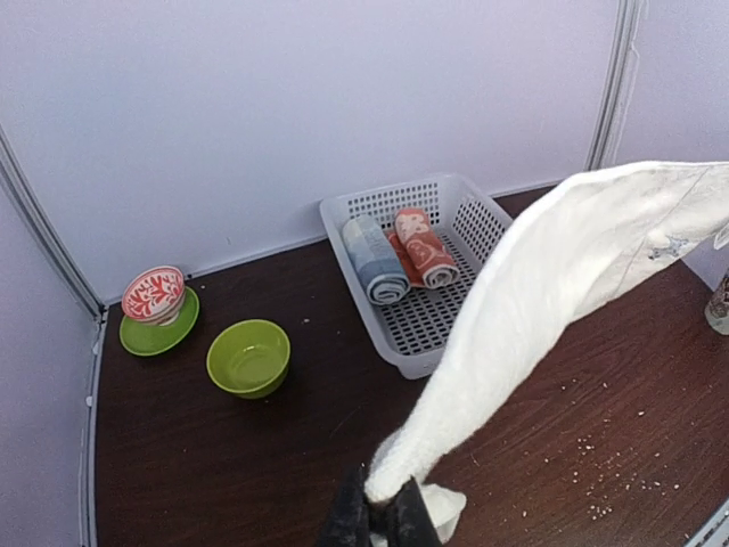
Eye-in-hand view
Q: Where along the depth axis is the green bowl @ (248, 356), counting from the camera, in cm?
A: 51 centimeters
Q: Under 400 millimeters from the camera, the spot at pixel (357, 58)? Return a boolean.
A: false
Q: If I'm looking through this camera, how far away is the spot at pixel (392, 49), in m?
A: 0.53 meters
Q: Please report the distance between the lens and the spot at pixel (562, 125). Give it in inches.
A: 29 inches
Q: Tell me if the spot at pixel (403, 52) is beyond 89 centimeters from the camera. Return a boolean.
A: false
